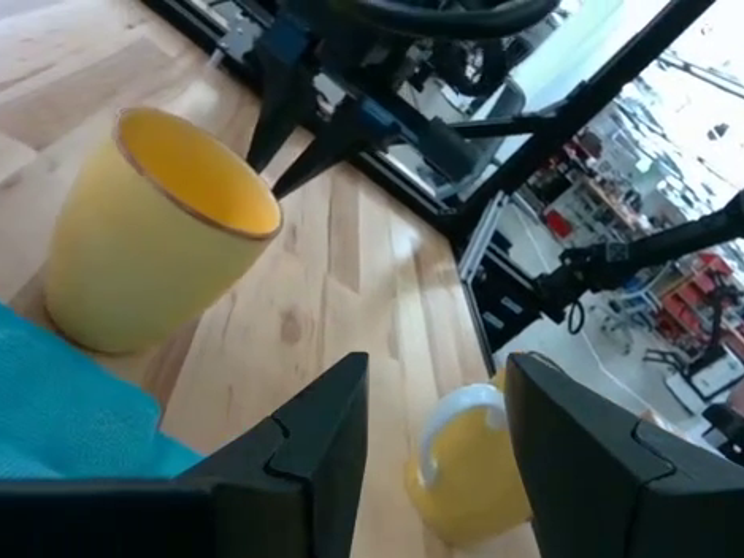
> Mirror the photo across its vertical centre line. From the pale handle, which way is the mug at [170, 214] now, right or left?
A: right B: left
A
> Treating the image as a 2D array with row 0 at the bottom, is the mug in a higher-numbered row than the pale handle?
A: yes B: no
A
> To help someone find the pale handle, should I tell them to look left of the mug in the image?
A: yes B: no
B
